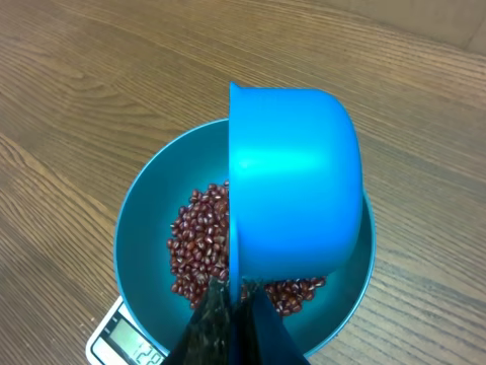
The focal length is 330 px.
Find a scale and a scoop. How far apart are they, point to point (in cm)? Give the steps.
Scale: at (119, 346), depth ≈ 26.8 cm
Scoop: at (295, 161), depth ≈ 10.7 cm
Offset in the image plane ≈ 18.5 cm
Depth offset = 26.8 - 10.7 = 16.1 cm
Straight-line distance = √(offset in the image plane² + depth offset²) = √(18.5² + 16.1²) = 24.5 cm
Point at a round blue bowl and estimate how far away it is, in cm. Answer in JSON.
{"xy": [189, 165], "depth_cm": 26.5}
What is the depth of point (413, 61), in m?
0.38
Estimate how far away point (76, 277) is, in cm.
31.5
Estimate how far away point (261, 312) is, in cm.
7.2
